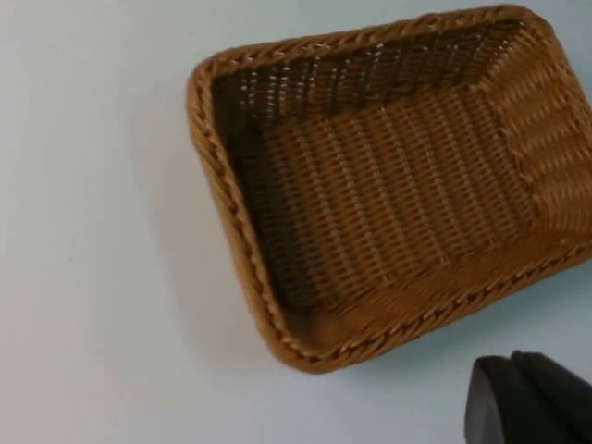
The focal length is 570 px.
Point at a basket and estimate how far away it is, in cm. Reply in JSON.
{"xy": [231, 200], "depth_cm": 33.5}
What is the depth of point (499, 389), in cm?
10.0
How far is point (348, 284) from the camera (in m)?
0.397
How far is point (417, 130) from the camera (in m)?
0.456
